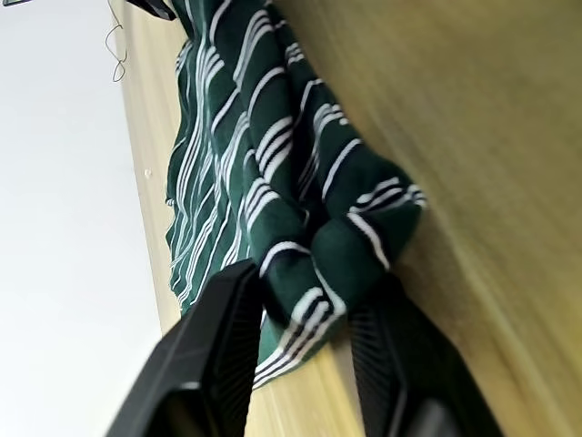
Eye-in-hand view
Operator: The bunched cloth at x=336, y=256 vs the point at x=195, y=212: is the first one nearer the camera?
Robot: Yep.
